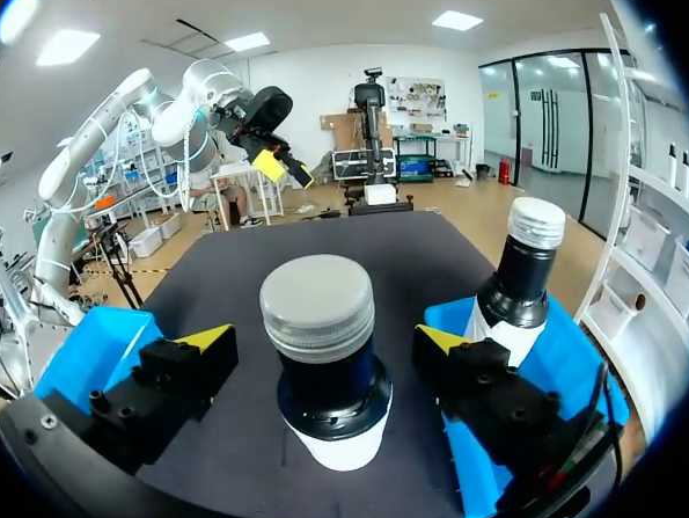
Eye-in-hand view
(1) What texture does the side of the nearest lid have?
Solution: The side of the lid has fine ridges around it.
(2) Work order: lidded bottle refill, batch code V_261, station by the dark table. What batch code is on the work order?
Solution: V_261
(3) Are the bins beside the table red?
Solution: No, they're blue.
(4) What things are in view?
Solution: Two bottles with whitish lids, blue bins, a dark table, robot arms, a white shelf and glass doors are in view.
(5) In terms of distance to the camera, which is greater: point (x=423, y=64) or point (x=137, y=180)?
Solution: point (x=423, y=64)
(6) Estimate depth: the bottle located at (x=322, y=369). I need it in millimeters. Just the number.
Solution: 79
